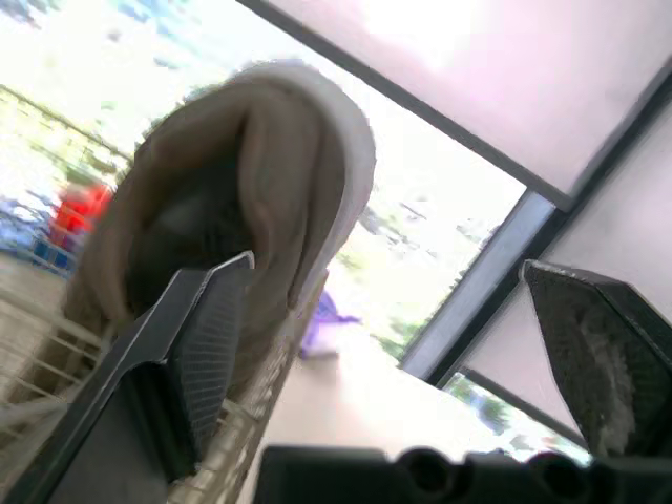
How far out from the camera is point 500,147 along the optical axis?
0.76 meters

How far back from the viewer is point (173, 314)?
0.226 feet

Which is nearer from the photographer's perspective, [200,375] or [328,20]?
[200,375]

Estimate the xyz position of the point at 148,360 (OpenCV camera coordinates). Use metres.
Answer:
(-0.029, 0.016, 0.062)

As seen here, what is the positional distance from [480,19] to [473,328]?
0.58m

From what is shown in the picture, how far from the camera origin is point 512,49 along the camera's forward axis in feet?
2.34

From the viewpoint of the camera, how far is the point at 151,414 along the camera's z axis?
0.215 feet

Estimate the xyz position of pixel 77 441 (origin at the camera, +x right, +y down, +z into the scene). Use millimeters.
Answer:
(-38, 27, 59)

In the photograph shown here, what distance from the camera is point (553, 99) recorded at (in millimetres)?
726

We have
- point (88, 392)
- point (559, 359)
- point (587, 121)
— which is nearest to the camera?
point (88, 392)

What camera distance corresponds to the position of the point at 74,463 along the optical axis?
2.26 inches

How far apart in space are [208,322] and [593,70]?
2.801 feet

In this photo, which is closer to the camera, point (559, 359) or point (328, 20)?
point (559, 359)

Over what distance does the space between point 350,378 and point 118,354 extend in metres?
0.52

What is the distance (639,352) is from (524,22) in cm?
80.7

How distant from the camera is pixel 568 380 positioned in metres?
0.08

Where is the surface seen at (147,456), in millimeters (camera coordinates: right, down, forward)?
(-31, 33, 66)

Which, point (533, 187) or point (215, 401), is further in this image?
point (533, 187)

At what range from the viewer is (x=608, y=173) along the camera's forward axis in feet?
2.44

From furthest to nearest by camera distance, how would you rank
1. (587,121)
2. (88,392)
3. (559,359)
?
1. (587,121)
2. (559,359)
3. (88,392)

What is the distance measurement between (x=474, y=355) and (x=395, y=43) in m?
0.62

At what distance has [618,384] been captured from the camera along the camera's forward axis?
6.8cm

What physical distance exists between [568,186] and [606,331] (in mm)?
798
